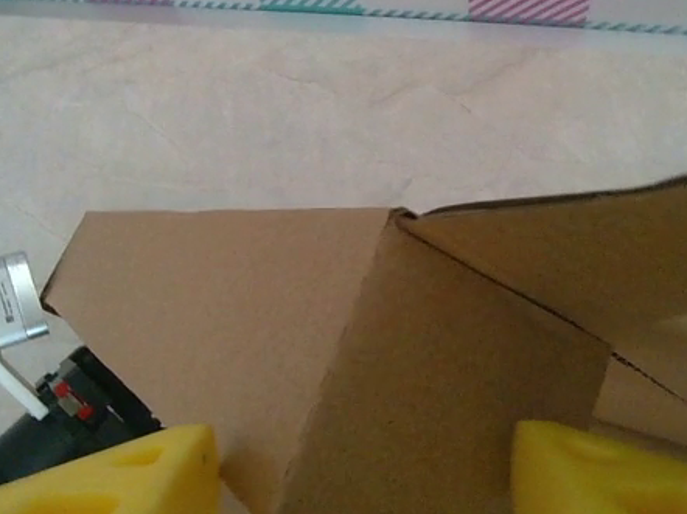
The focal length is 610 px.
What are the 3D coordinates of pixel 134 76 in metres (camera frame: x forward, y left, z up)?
(0.502, 0.174, 0.150)

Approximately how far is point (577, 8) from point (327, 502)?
44.9 centimetres

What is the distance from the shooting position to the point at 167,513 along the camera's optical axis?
0.074 metres

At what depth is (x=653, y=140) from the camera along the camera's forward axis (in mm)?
402

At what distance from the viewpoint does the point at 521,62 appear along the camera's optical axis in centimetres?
43.6

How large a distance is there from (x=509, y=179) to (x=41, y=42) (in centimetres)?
42.3

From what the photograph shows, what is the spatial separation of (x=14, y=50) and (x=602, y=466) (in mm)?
602

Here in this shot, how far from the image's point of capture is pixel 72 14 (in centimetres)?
54.1

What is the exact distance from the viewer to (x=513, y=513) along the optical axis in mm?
94

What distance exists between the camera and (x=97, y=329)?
0.193m

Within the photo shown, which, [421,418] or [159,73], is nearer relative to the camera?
[421,418]

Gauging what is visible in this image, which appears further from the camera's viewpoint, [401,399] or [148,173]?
[148,173]

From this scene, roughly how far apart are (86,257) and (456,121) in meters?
0.275

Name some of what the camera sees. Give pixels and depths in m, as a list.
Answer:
- small silver connector (3, 300): 0.286 m

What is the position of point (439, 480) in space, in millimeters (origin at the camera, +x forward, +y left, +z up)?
(88, -14, -32)

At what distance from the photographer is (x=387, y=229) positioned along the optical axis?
0.085 meters

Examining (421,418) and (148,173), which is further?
(148,173)

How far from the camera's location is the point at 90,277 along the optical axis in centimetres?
23.6
